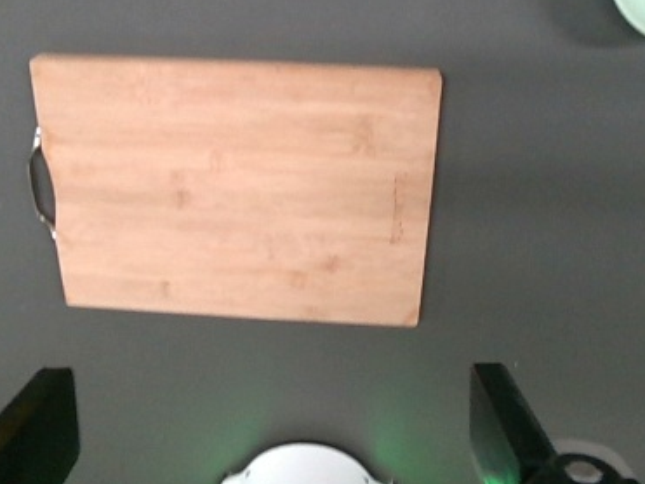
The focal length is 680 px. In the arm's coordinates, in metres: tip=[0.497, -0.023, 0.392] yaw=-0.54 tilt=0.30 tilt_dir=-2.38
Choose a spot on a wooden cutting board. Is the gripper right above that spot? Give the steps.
Wooden cutting board: pixel (226, 188)
Going straight down, the gripper lands at: (342, 48)
Offset right in the picture ≈ -0.098 m
Offset up in the picture ≈ -0.118 m
Picture right, in the arm's axes = (cos(yaw), sin(yaw)) = (cos(-0.54), sin(-0.54)) = (0.858, -0.514)
Picture up, in the arm's axes = (-sin(yaw), cos(yaw)) = (0.514, 0.858)
Move = offset right × picture right + offset up × picture up = -0.098 × (0.858, -0.514) + (-0.118) × (0.514, 0.858) = (-0.145, -0.051) m
Target = tip + move = (0.497, -0.023) + (-0.145, -0.051) = (0.352, -0.074) m
Distance to move = √((-0.145)² + (-0.051)²) = 0.154 m
Lined up (within 0.02 m)? 0.154 ≥ 0.02, so no
